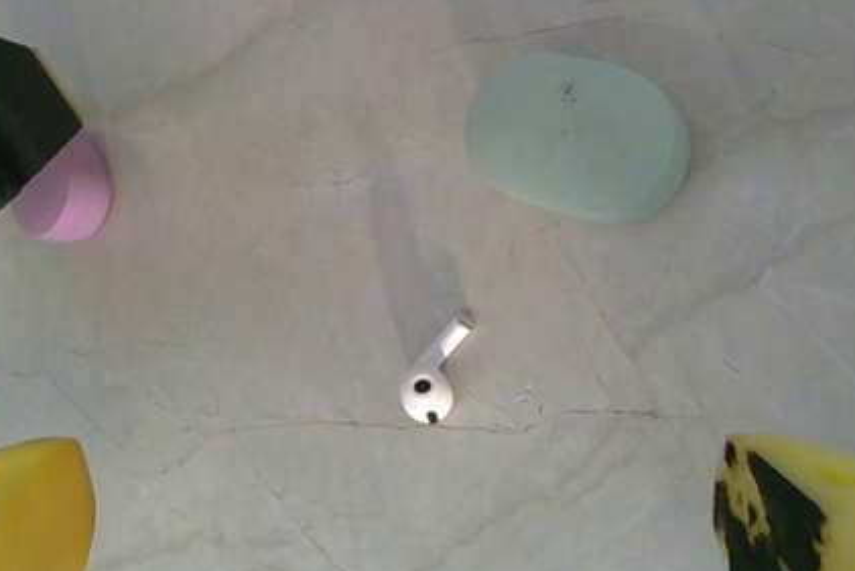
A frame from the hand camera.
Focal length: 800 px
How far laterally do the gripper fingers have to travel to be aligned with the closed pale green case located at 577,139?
4.6 cm to the right, more or less.

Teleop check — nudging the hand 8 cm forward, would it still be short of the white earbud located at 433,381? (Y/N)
Y.

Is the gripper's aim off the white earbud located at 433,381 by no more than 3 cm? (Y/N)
N.

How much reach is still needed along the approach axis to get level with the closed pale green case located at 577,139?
That'd be 12.0 cm.

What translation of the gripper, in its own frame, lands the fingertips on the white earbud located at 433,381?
You'd move 1.1 cm to the right, 7.8 cm down and 10.8 cm forward.

